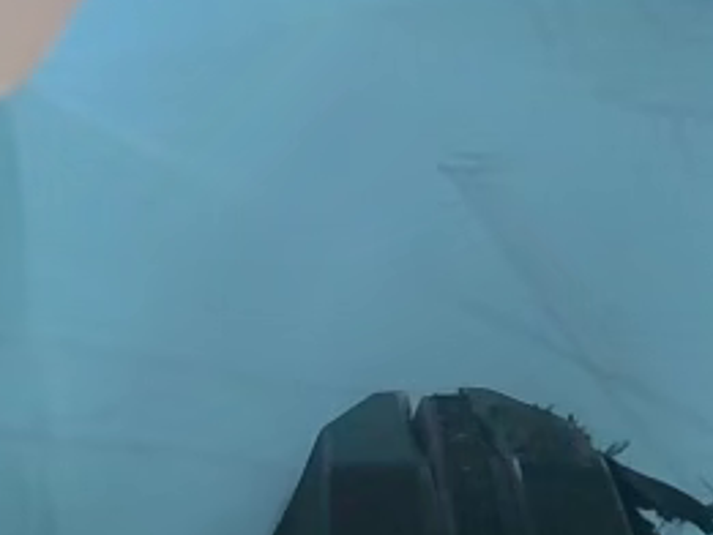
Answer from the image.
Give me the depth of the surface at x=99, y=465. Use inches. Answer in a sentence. It's roughly 3.7 inches from the lens.
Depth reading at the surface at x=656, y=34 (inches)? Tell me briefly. Estimated at 4.9 inches.
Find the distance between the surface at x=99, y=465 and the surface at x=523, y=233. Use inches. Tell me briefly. roughly 1.9 inches
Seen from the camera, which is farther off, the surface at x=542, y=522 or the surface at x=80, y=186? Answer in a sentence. The surface at x=80, y=186 is deeper.
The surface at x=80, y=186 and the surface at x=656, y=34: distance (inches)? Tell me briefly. Roughly 2.7 inches in a straight line.
